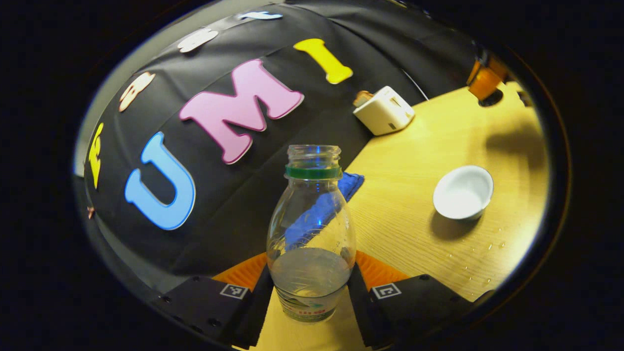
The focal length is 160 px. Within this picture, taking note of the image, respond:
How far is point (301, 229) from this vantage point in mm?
81

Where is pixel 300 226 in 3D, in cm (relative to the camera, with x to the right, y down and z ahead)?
(-0.6, 3.1, 8.2)

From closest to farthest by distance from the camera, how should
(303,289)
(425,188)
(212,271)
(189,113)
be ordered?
1. (303,289)
2. (425,188)
3. (189,113)
4. (212,271)

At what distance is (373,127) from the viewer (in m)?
0.612

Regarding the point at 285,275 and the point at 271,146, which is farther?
the point at 271,146

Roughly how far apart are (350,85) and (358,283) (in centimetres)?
76.0

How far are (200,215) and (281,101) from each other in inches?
20.78

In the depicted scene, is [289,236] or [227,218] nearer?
[289,236]

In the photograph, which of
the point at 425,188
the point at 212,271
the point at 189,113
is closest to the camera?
the point at 425,188

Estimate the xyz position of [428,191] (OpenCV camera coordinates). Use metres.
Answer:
(0.212, 0.032, 0.235)

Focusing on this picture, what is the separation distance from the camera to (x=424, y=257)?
14.9 cm

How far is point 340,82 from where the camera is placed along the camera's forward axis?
1.894ft

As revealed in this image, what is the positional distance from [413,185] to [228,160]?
513 mm

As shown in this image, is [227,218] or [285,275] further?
[227,218]

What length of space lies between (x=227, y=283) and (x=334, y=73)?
2.536ft

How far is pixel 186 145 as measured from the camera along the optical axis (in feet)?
1.313

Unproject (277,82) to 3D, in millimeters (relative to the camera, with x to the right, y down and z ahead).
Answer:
(-128, -388, 484)

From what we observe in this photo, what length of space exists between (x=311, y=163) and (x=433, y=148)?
1.211ft

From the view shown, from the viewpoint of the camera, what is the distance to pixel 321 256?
8.0cm

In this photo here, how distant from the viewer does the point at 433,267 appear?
123 mm

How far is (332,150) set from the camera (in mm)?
83

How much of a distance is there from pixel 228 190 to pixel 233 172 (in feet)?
0.231

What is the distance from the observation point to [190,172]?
0.414 m
